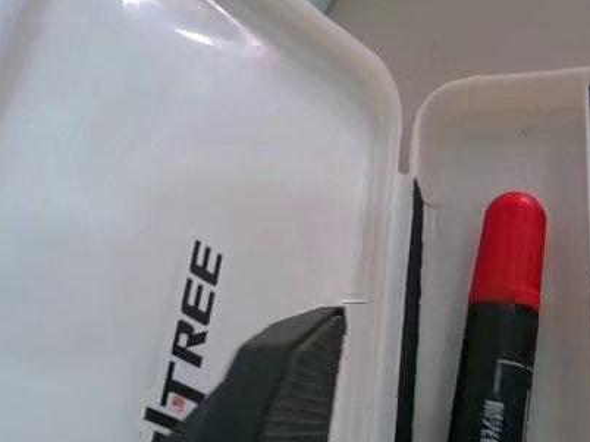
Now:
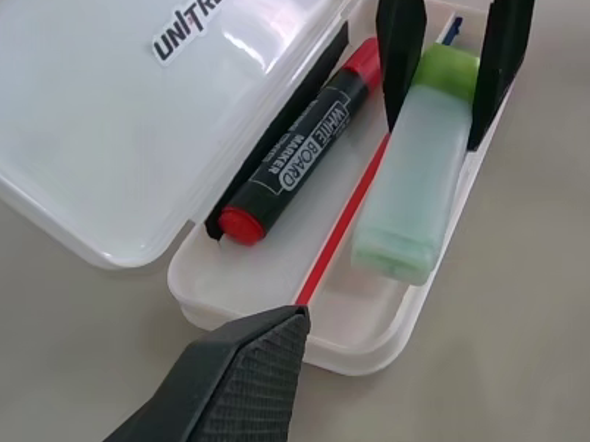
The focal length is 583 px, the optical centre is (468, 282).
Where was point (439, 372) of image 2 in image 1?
out of view
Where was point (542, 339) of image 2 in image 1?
out of view
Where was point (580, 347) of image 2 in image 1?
out of view
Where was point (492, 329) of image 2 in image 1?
out of view
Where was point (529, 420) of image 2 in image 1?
out of view
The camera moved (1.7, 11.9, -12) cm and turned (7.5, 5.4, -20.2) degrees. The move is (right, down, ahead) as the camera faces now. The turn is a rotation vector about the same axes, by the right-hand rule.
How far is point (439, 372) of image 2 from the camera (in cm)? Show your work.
In image 1: out of view, so can't triangulate
Estimated depth ~ 20.9 cm
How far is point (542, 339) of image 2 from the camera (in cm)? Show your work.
In image 1: out of view, so can't triangulate
Estimated depth ~ 21.6 cm
